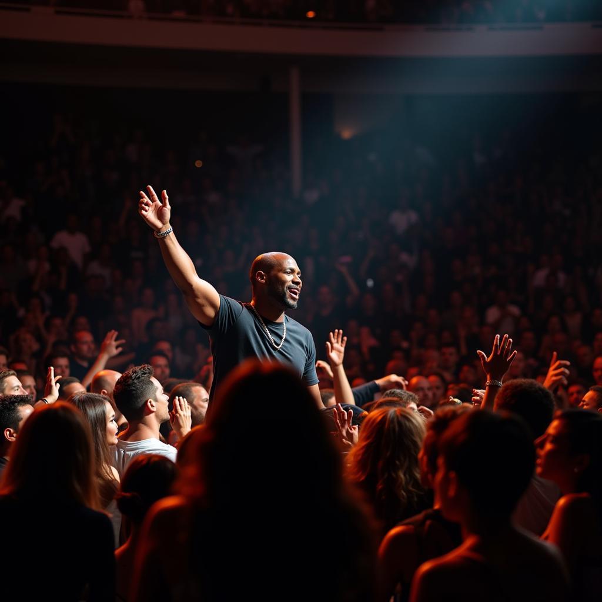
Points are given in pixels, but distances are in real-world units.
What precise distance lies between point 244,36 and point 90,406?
9194 millimetres

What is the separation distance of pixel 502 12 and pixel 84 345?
350 inches

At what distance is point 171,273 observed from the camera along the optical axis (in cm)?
343

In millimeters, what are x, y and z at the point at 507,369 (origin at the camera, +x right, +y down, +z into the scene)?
(857, 285, 3207)

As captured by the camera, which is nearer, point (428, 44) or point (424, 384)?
point (424, 384)

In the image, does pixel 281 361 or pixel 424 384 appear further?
pixel 424 384

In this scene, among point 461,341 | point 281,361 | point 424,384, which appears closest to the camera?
point 281,361

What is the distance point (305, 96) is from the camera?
13.3 m

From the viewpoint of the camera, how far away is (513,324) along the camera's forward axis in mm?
9016

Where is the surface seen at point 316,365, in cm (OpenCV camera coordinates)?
(11, 45, 530)

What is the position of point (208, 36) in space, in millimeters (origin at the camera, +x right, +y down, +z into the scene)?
(-1355, -3876, 11281)

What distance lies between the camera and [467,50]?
11.9 metres

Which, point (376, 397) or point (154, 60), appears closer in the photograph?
point (376, 397)

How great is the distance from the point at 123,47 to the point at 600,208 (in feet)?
24.2

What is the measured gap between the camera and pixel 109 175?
10.8 metres

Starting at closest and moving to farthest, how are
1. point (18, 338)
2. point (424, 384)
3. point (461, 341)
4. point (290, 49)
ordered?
1. point (424, 384)
2. point (18, 338)
3. point (461, 341)
4. point (290, 49)

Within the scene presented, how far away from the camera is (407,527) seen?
6.72 feet

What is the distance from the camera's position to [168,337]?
816 cm

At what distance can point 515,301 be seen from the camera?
32.0ft

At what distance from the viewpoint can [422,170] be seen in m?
12.2

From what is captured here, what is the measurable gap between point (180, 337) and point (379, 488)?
625cm

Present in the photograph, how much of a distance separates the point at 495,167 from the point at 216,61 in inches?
190

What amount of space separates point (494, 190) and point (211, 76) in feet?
16.5
